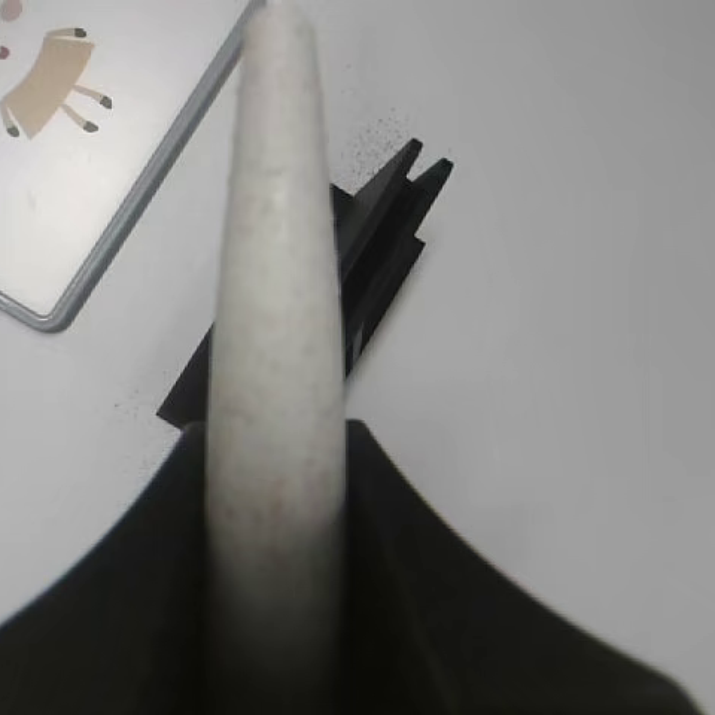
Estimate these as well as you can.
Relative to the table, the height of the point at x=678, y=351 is 0 in.
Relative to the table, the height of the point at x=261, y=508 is 12 in.
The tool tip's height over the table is 11 in.
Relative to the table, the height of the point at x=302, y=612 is 12 in.
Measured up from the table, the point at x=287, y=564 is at 12 in.
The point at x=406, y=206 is 5 in above the table.
